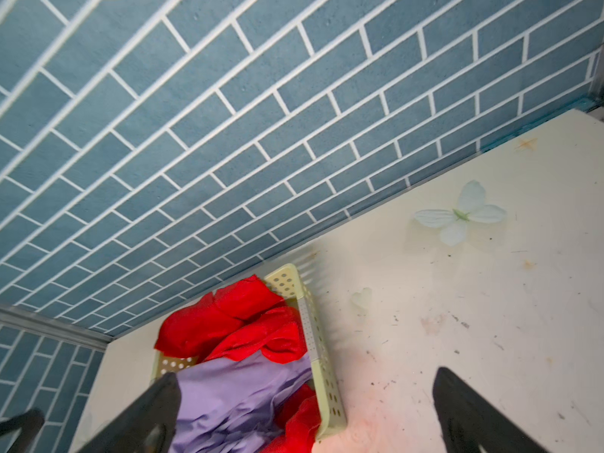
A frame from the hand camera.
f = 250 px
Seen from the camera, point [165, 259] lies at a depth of 54.6cm.
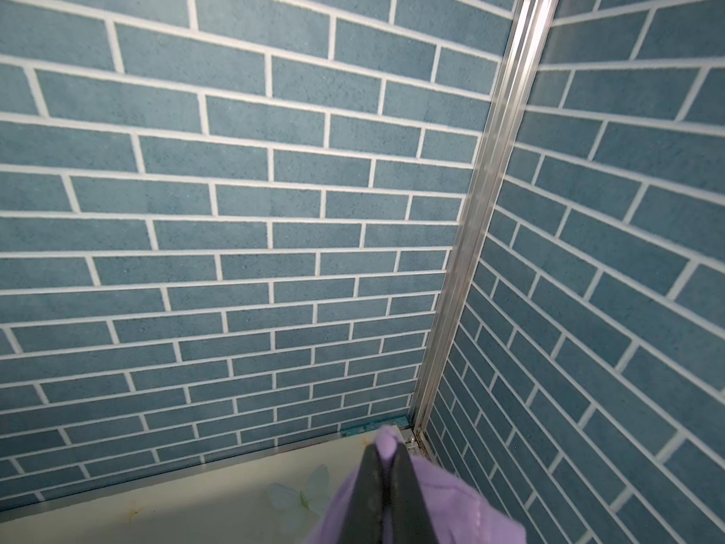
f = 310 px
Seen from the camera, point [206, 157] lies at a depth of 34.2cm.
